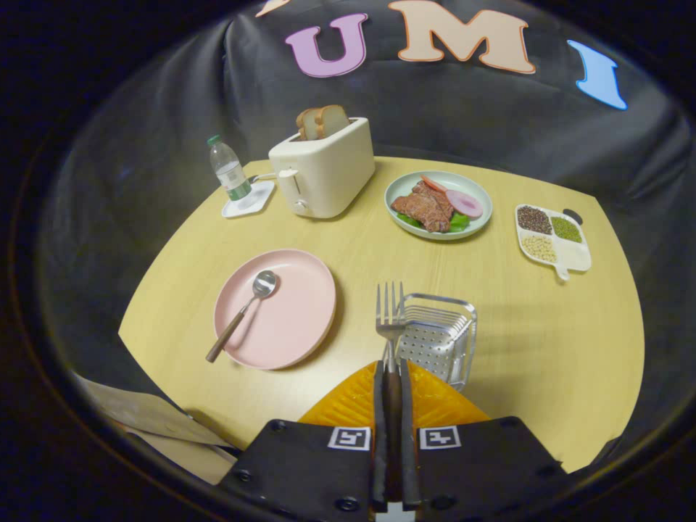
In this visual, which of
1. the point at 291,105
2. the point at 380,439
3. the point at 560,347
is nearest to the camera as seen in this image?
the point at 380,439

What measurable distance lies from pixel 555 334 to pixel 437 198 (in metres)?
0.34

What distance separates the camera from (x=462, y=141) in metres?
0.54

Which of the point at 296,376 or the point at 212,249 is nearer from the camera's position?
the point at 296,376

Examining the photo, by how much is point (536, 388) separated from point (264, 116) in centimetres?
114.6

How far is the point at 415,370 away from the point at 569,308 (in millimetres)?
333

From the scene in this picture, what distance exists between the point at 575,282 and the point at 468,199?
0.28m

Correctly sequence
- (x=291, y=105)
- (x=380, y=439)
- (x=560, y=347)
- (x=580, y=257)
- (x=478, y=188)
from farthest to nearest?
1. (x=291, y=105)
2. (x=478, y=188)
3. (x=580, y=257)
4. (x=560, y=347)
5. (x=380, y=439)

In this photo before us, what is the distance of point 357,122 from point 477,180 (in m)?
0.32

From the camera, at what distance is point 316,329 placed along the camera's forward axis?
0.32 m

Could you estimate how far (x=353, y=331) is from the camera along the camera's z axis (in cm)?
31.9

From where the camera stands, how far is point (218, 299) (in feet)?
1.16

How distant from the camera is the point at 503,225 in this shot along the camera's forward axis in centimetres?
37.5

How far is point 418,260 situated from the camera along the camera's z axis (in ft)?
1.22

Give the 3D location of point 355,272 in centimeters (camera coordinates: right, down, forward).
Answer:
(1.2, 2.2, 38.2)

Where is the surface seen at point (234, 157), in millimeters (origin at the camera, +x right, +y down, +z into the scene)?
(-285, -278, 470)

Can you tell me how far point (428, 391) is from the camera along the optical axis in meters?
0.09

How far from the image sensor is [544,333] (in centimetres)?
23.9

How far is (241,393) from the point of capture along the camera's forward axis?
0.28 metres

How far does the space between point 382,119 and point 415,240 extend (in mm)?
490

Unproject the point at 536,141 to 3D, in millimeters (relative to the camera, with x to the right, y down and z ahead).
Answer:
(478, -388, 405)

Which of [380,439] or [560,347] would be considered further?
[560,347]

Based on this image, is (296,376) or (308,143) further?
(308,143)
